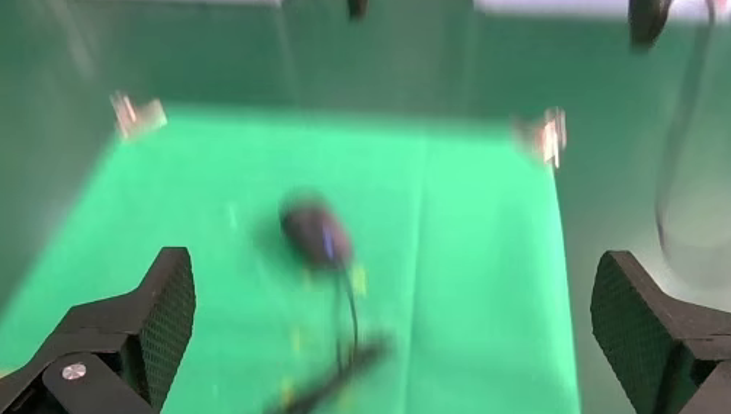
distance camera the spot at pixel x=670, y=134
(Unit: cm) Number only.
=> 78.5
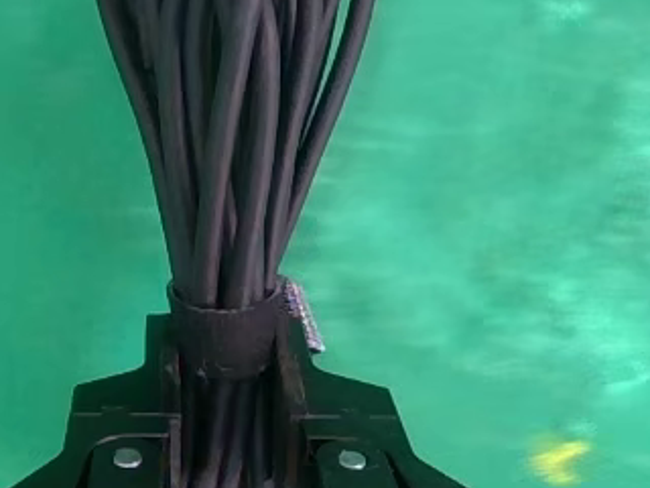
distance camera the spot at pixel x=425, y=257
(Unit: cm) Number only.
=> 19.2
